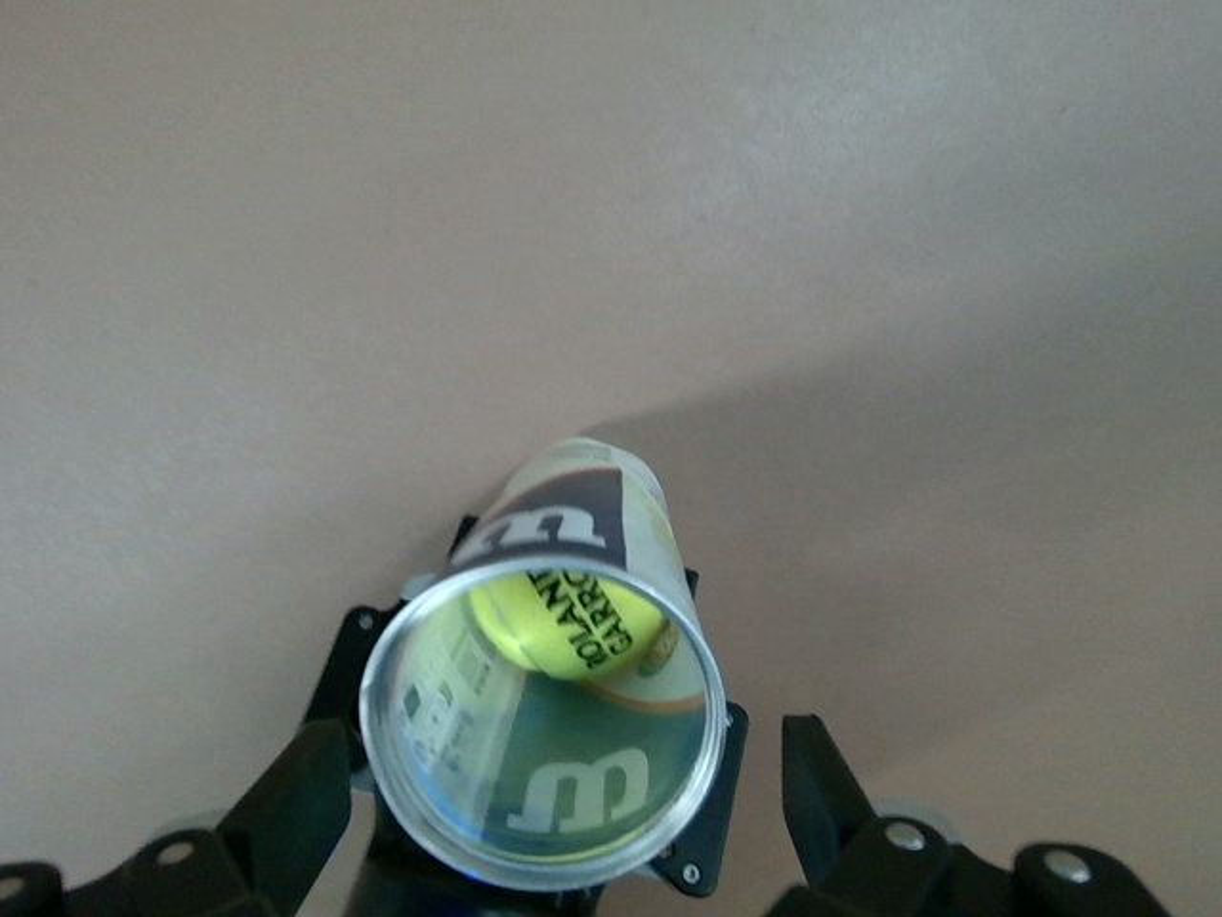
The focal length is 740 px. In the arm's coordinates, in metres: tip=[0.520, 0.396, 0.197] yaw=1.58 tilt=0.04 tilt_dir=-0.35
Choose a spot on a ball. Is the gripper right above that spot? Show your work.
Ball: pixel (568, 623)
Spot straight below the gripper: (577, 655)
Offset right in the picture ≈ -0.003 m
Offset up in the picture ≈ 0.009 m
Picture right, in the arm's axes = (cos(yaw), sin(yaw)) = (cos(1.58), sin(1.58)) = (-0.009, 1.000)
Picture up, in the arm's axes = (-sin(yaw), cos(yaw)) = (-1.000, -0.009)
Move = offset right × picture right + offset up × picture up = -0.003 × (-0.009, 1.000) + 0.009 × (-1.000, -0.009) = (-0.009, -0.003) m
Target = tip + move = (0.520, 0.396) + (-0.009, -0.003) = (0.511, 0.393) m
Length of the move = √((-0.009)² + (-0.003)²) = 0.009 m
Lined up (within 0.02 m)? 0.009 < 0.02, so yes
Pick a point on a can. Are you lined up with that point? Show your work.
Can: pixel (545, 765)
Spot straight below the gripper: (577, 655)
Offset right in the picture ≈ -0.007 m
Offset up in the picture ≈ -0.018 m
Picture right, in the arm's axes = (cos(yaw), sin(yaw)) = (cos(1.58), sin(1.58)) = (-0.009, 1.000)
Picture up, in the arm's axes = (-sin(yaw), cos(yaw)) = (-1.000, -0.009)
Move = offset right × picture right + offset up × picture up = -0.007 × (-0.009, 1.000) + (-0.018) × (-1.000, -0.009) = (0.018, -0.007) m
Target = tip + move = (0.520, 0.396) + (0.018, -0.007) = (0.538, 0.389) m
Length of the move = √(0.018² + (-0.007)²) = 0.019 m
Lined up (within 0.02 m)? 0.019 < 0.02, so yes
